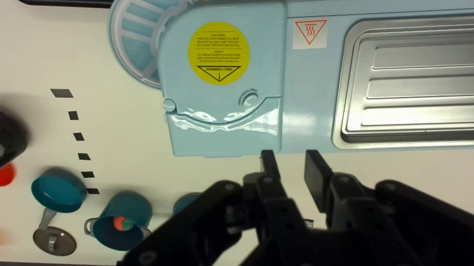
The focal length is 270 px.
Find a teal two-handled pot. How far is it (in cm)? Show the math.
Pixel: (135, 203)
Opposite edges: (102, 244), (146, 199)
Apparent size = sqrt((146 - 102)**2 + (244 - 199)**2) = 63 px
Physical size ~ 15.0 cm
Depth = focal length * physical size / apparent size = 270 * 15.0 / 63 = 64.3 cm
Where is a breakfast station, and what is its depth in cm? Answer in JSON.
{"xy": [310, 85], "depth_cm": 30.6}
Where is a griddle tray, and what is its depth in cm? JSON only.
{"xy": [413, 84], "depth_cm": 31.1}
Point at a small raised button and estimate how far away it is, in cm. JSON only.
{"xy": [251, 100], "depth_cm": 31.5}
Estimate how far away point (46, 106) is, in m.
0.564
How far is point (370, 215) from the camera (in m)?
0.095
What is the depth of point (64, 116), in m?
0.574
